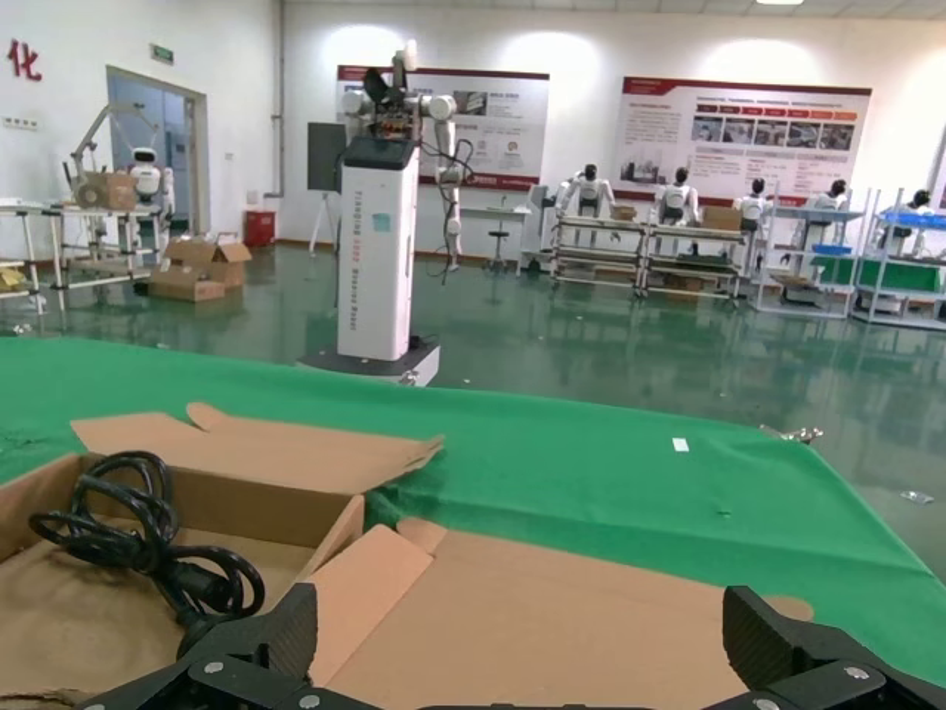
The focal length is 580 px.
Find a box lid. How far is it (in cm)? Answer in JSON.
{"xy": [254, 450], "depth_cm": 60.2}
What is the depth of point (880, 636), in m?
0.401
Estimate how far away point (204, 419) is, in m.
0.659
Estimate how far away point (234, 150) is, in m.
6.288
